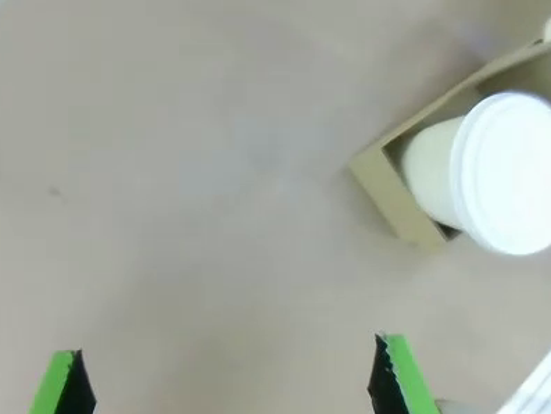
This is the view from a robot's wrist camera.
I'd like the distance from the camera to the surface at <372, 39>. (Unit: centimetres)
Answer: 42.8 cm
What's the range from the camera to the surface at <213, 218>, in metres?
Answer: 0.405 m
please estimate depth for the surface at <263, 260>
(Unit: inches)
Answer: 16.1 in
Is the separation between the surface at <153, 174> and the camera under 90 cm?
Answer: yes
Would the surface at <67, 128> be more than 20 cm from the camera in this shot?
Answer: yes
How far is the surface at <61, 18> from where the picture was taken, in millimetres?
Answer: 395 mm
